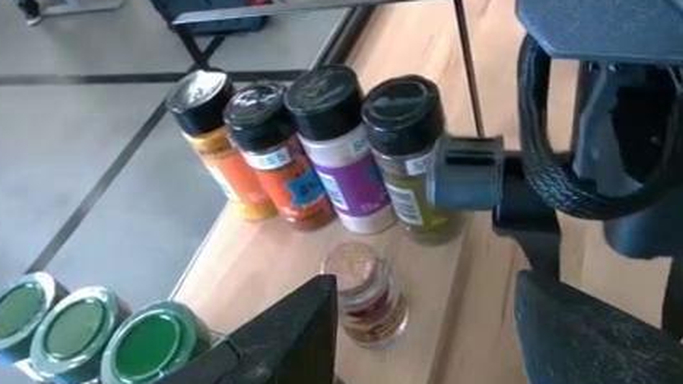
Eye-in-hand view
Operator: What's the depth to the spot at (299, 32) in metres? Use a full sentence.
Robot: The estimated depth of the spot at (299, 32) from the camera is 2.34m.
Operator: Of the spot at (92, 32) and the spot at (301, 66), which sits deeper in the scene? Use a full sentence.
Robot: Comparing the spot at (92, 32) with the spot at (301, 66), the object at greater depth is the spot at (92, 32).
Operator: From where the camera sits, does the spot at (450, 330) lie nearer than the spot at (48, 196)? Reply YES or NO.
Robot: YES.
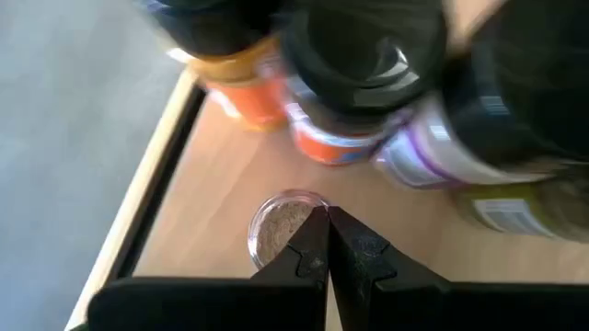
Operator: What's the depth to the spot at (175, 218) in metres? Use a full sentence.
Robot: The estimated depth of the spot at (175, 218) from the camera is 0.17m.
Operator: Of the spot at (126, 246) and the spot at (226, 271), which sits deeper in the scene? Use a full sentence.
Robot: Comparing the spot at (126, 246) with the spot at (226, 271), the object at greater depth is the spot at (126, 246).
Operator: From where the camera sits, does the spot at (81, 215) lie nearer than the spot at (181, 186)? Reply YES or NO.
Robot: NO.
